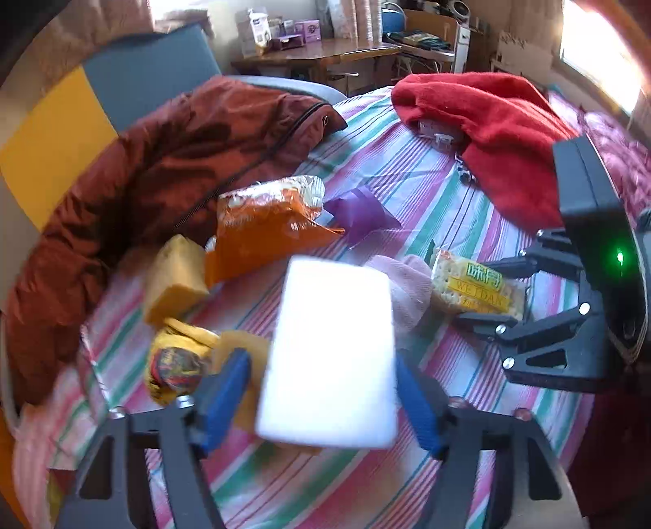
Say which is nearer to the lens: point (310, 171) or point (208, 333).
point (208, 333)
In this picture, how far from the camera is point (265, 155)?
26 cm
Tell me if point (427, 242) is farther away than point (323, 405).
yes
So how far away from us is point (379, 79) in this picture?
82 cm
